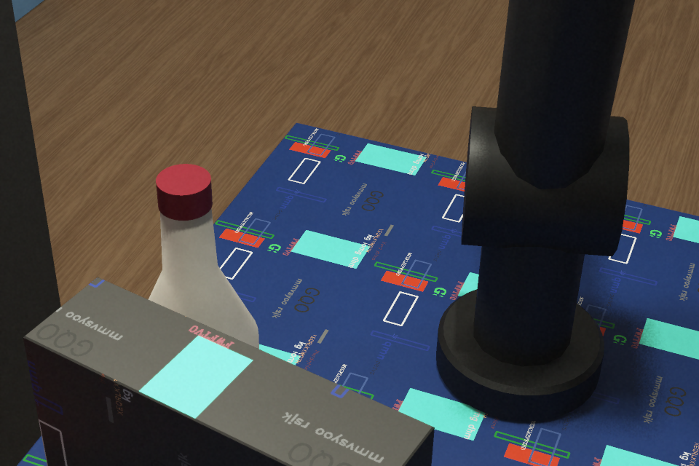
range delta the surface at (8, 81) minus the surface at (559, 404) (cm): 44.0
the surface at (632, 36) distance from viewpoint (cm): 275.1
deeper object, the surface at (515, 60) vs the surface at (499, 354): surface at (499, 354)
Distance (the surface at (559, 404), the surface at (631, 236)) (cm): 25.5
closer to viewer the surface at (631, 236) vs the surface at (375, 79): surface at (631, 236)
line length the surface at (8, 81) to the surface at (515, 60) (cm): 77.4
range the surface at (375, 79) to the surface at (499, 354) (cm): 168.0
